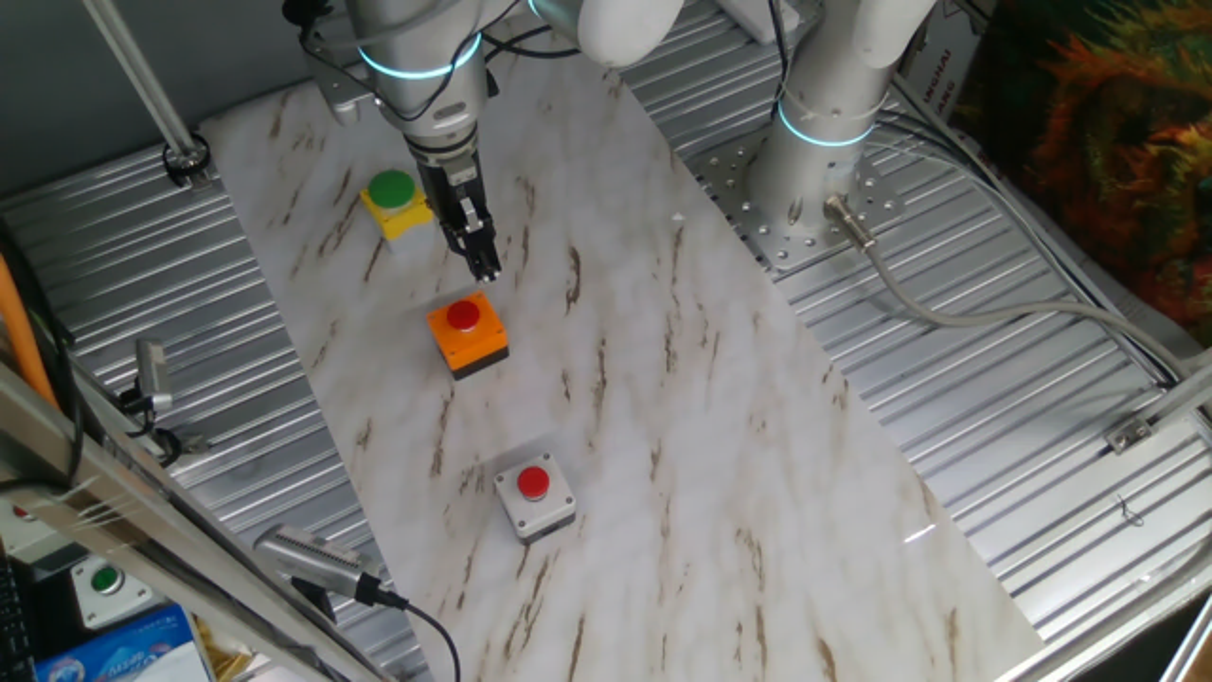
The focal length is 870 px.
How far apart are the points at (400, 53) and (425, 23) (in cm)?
3.6
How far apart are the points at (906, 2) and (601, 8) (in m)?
0.44
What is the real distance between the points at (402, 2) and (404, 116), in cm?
12.3
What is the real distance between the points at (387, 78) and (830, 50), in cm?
51.9
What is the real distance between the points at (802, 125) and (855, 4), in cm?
19.9
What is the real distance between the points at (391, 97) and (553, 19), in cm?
15.7
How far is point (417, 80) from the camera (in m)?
0.70
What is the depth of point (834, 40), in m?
0.97
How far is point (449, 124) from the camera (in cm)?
74.9
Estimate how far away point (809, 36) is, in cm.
100.3
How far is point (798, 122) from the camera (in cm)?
108.3
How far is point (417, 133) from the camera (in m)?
0.75
